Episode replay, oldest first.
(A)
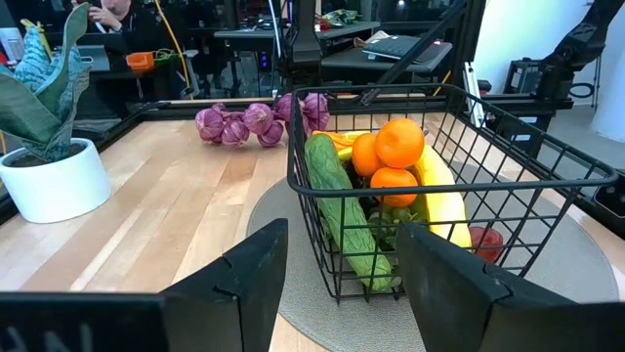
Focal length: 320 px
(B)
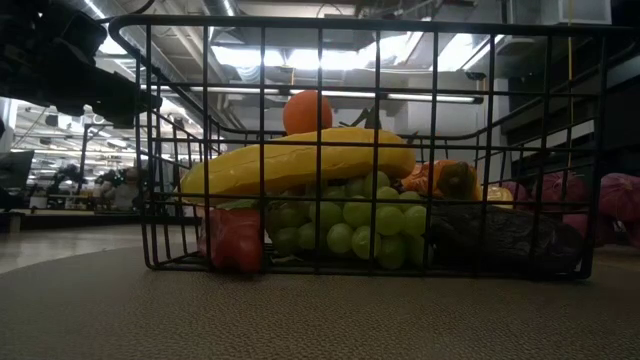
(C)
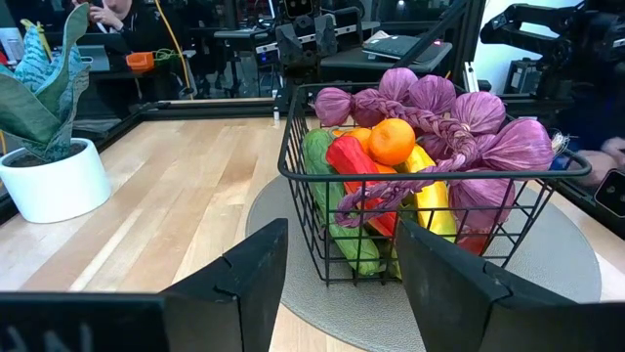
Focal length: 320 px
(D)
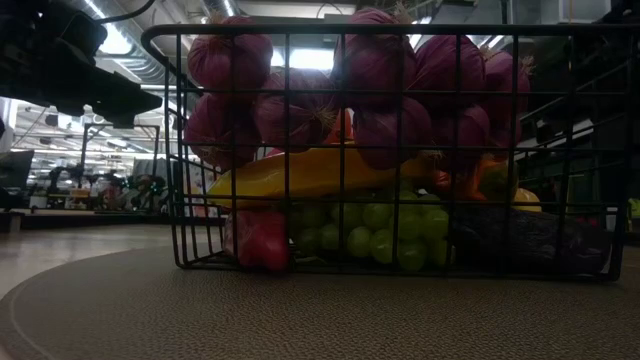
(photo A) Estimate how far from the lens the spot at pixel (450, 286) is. About 71 mm from the camera.
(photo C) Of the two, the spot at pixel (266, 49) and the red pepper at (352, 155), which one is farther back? The spot at pixel (266, 49) sits farther back.
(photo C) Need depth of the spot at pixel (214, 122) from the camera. 700 mm from the camera.
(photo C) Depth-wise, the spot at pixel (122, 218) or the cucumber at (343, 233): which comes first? The cucumber at (343, 233) is nearer the lens.
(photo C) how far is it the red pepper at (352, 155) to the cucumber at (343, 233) I get 68 mm.
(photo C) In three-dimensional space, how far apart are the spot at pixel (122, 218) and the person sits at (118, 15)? Estimated: 2080 mm.
